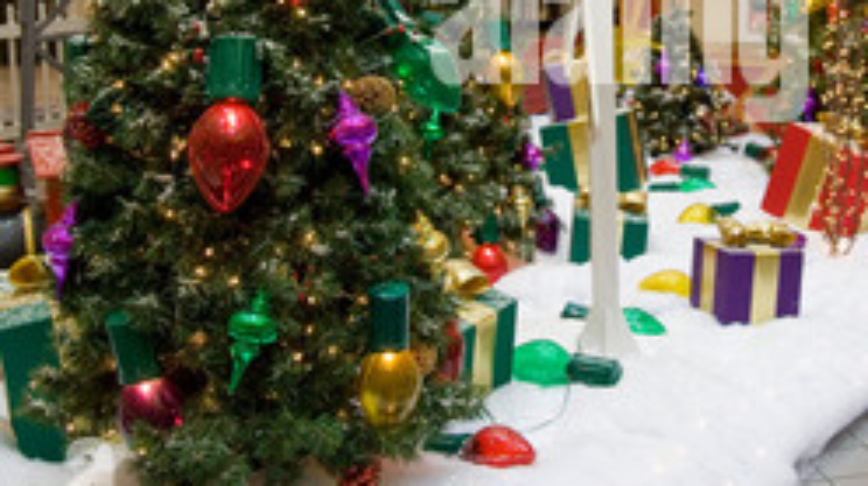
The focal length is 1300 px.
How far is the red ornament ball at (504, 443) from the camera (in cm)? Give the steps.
Opposite edges: (462, 452), (536, 452)
True span ≈ 20.4 cm
Span in the image = 536 − 462 = 74 px
Depth = focal length × true span / span in the image = 1300 × 20.4 / 74 = 358.4 cm
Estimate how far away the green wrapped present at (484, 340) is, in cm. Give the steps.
Opposite edges: (487, 289), (486, 392)
True span ≈ 32.3 cm
Span in the image = √((487 − 486)² + (392 − 289)²) = 103 px
Depth = focal length × true span / span in the image = 1300 × 32.3 / 103 = 407.7 cm
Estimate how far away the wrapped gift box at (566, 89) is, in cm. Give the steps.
Opposite edges: (572, 58), (572, 120)
True span ≈ 32.0 cm
Span in the image = 120 − 58 = 62 px
Depth = focal length × true span / span in the image = 1300 × 32.0 / 62 = 671.0 cm
